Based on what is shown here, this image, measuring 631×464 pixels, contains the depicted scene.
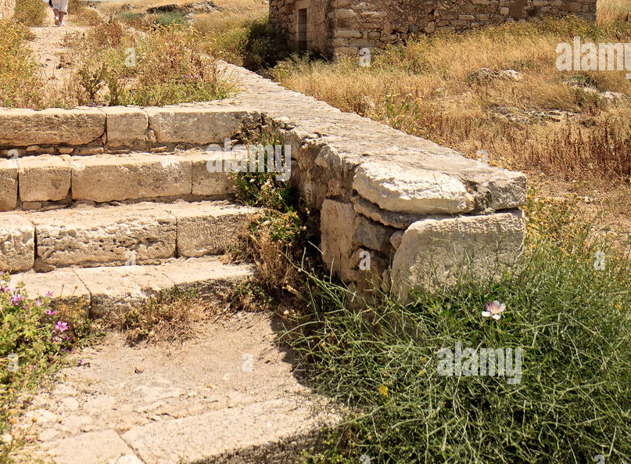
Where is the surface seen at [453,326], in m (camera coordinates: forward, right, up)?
(3.10, 0.58, -0.40)

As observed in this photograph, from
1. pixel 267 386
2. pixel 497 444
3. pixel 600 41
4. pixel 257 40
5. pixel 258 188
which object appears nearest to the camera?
pixel 497 444

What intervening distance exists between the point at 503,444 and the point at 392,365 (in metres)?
0.54

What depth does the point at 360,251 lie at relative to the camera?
12.0 ft

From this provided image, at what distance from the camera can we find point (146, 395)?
329 cm

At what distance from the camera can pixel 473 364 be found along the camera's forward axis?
9.72ft

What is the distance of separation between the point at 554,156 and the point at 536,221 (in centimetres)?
294

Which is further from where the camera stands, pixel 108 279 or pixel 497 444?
pixel 108 279

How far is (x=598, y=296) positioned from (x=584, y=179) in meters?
3.83

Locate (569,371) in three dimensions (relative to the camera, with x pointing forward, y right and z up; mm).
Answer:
(2957, 1003, -550)

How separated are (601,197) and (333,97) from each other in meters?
3.03

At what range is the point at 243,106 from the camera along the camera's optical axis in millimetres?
5544

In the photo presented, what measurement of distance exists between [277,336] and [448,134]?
4339 millimetres

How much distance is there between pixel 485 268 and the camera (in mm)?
3404

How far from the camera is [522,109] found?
353 inches

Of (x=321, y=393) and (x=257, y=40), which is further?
(x=257, y=40)

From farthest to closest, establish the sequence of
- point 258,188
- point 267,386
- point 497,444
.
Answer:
point 258,188 → point 267,386 → point 497,444

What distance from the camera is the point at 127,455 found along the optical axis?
267 cm

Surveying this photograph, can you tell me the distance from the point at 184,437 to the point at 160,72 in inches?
168

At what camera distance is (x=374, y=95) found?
8118 mm

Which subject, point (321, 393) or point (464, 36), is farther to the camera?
point (464, 36)

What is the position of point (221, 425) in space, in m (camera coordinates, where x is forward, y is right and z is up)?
(2.95, -0.39, -0.80)

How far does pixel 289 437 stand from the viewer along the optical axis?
9.67 feet
